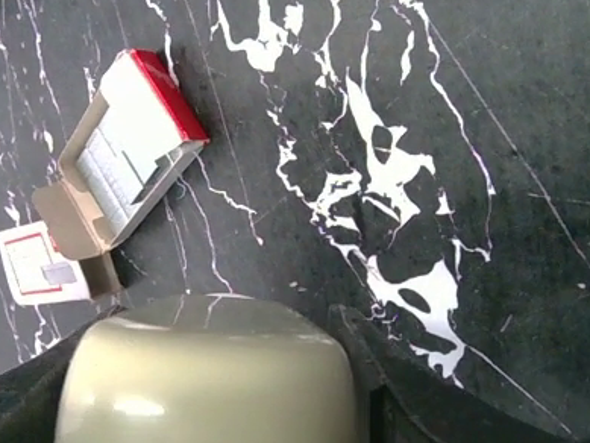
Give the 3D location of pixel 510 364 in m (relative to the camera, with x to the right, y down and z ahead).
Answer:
(0.054, 0.036, 0.166)

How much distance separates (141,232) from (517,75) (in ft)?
0.52

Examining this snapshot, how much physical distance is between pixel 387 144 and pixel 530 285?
4.9 centimetres

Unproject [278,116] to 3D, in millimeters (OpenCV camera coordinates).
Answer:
(-5, -30, 192)

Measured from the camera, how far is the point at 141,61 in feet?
0.67

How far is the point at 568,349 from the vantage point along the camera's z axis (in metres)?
0.15

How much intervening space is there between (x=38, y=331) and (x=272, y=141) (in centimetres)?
21.1

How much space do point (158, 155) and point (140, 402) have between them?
5.17 inches

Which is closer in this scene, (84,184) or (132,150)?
(132,150)

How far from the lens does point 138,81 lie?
8.05 inches

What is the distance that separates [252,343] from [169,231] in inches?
6.13

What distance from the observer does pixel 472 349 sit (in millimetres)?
172

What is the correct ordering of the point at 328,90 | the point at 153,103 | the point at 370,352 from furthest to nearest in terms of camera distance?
the point at 153,103
the point at 328,90
the point at 370,352

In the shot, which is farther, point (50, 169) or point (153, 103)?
point (50, 169)

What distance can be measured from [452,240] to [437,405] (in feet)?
0.28

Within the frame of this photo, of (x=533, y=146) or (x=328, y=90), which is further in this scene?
(x=328, y=90)

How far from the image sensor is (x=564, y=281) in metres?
0.15

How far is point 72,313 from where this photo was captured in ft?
1.02

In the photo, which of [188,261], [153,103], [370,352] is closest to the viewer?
[370,352]

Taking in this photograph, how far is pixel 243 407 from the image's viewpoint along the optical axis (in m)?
0.09

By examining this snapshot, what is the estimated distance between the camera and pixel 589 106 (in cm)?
13.7

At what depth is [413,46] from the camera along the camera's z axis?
15.9cm

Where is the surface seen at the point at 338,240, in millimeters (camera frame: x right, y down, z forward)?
(12, 6, 190)
